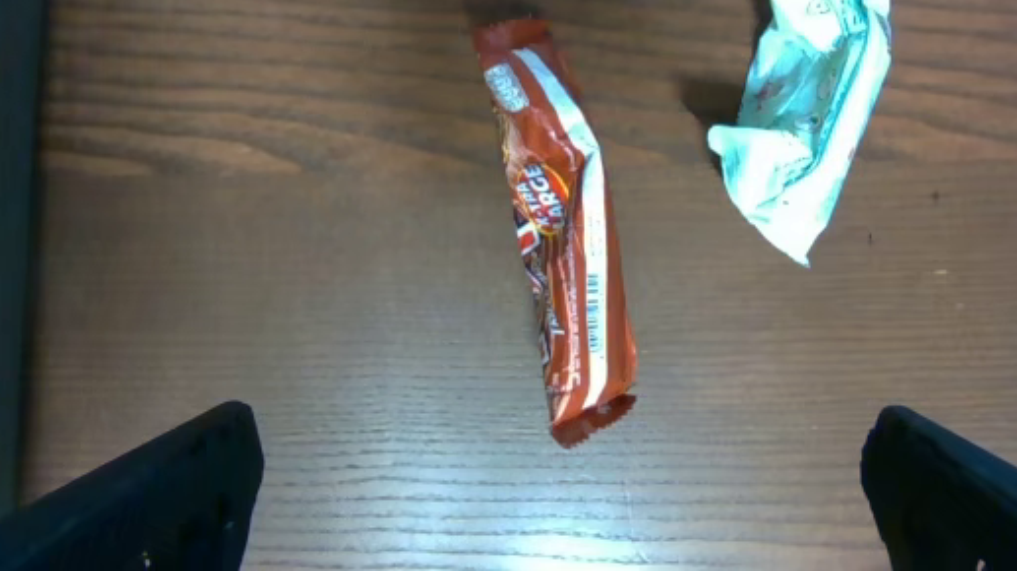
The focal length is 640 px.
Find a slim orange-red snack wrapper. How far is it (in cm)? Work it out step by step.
Location: (555, 170)
Edge pixels: (522, 19), (604, 425)
Apparent size = sqrt((604 - 522)^2 + (425 - 19)^2) = 414 px
Actual size: about 16.7 cm
Depth = focal length * actual size / apparent size = 640 * 16.7 / 414 = 25.8 cm
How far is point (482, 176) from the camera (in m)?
0.281
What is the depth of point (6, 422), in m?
0.247
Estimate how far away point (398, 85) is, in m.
0.279
